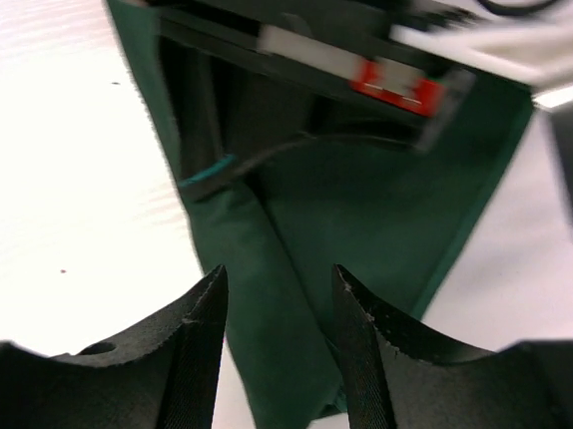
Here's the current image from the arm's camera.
Q: Of the point at (416, 397) and the point at (37, 287), which is a longer way from the camera?
A: point at (37, 287)
Q: I'd like the distance from the camera to the point at (446, 225). Answer in cm. Digits only.
A: 21.3
Q: How far does the camera sit from the point at (228, 166) (cm)? Digits only.
A: 16.5
Q: I need the depth offset of the point at (75, 62) relative to the point at (396, 381), please. Answer in cm. Digits only.
A: 13.0
Q: Quick one: depth of the point at (509, 2) (cm)? Digits only.
A: 21.6
Q: Measure the straight-line distance from the point at (37, 287) to the point at (75, 62). Answer in cm. Digits only.
A: 11.8
